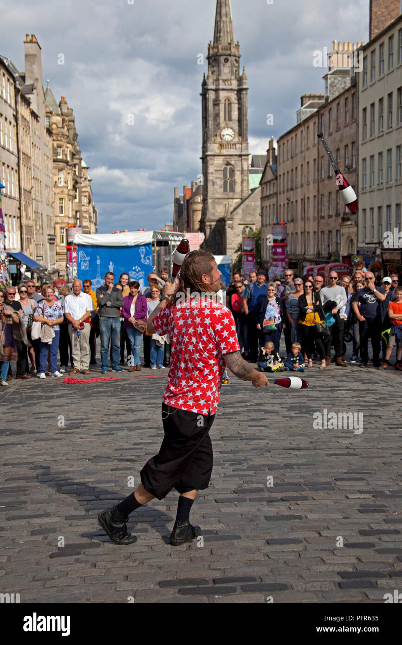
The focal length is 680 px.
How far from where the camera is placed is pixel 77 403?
33.9 ft

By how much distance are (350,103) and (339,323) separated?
3461 cm

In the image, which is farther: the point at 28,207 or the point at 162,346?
the point at 28,207

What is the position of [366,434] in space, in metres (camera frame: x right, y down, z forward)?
(1.93, 1.30, 7.95)

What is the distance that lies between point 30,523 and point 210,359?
1.96 metres

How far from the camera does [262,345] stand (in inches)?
574

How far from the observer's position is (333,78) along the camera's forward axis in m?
53.1

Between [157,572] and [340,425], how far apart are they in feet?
15.5

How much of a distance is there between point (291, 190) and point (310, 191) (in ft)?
24.1

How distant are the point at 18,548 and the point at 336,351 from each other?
444 inches

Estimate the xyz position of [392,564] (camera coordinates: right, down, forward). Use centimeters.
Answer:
(120, 152, 427)

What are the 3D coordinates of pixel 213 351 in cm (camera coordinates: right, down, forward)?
(8, 19, 438)

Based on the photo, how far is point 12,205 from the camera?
144 ft

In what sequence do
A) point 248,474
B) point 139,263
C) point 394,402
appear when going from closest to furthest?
point 248,474
point 394,402
point 139,263

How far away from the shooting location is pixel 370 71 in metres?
40.2

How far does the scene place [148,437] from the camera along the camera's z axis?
784 cm

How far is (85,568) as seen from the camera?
4262 millimetres

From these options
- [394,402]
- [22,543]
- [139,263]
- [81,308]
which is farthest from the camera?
[139,263]

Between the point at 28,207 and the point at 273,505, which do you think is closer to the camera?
the point at 273,505

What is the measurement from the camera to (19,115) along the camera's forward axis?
154 ft

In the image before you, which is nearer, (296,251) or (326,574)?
(326,574)

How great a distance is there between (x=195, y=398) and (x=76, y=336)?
9.72 m

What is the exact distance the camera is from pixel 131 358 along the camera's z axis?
567 inches
